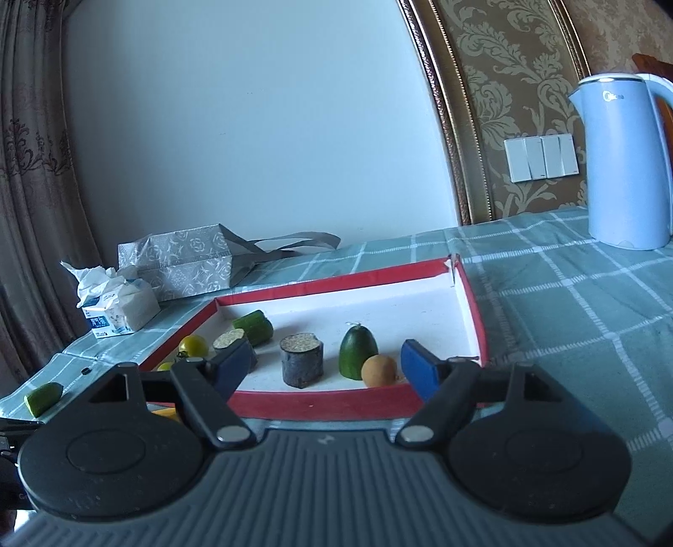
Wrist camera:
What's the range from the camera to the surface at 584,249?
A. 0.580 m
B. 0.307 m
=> B
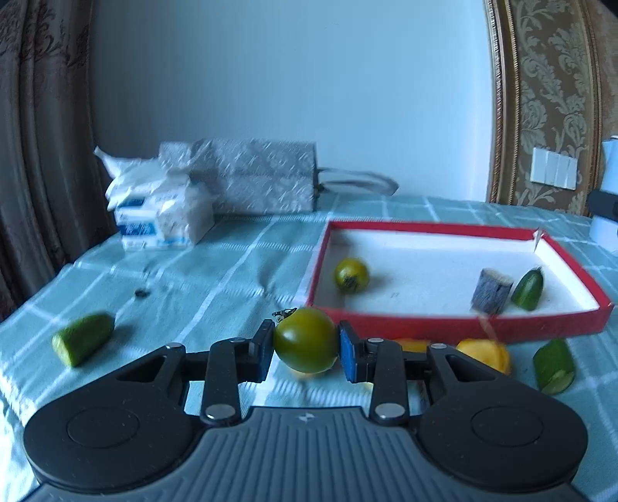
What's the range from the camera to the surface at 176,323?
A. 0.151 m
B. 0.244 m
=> B
